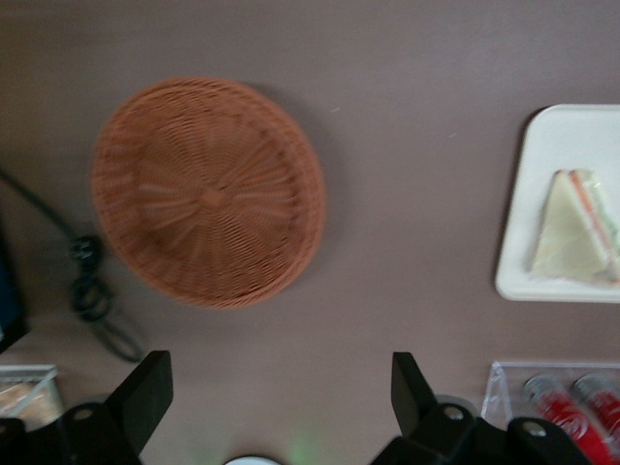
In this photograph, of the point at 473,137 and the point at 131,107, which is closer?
the point at 131,107

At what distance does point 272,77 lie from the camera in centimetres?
45.5

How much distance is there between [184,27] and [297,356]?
0.489 m

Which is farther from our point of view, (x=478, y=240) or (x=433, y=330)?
(x=433, y=330)

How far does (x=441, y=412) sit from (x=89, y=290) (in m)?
0.598

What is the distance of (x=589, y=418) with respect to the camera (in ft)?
1.882

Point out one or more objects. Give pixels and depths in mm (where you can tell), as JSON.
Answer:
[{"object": "black cable", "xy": [93, 299]}, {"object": "round reddish-brown wicker basket", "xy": [208, 189], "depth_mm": 498}, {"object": "cream tray", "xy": [567, 140], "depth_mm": 464}, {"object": "sandwich", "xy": [571, 233], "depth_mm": 504}]

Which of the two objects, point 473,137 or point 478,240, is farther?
point 478,240

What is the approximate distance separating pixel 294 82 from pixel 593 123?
1.208ft

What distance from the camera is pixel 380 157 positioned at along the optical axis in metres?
0.484

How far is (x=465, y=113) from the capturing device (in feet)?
1.512

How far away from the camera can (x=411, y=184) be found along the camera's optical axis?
1.626ft

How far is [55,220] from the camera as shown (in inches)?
21.05

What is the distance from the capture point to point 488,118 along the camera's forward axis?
0.462m

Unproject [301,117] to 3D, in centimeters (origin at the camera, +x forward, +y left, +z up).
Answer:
(47.0, 1.4, 15.0)

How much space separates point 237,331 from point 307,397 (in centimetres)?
17.1

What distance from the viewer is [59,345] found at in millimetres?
621

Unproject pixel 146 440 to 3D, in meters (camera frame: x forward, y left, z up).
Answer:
(0.124, 0.055, -0.067)
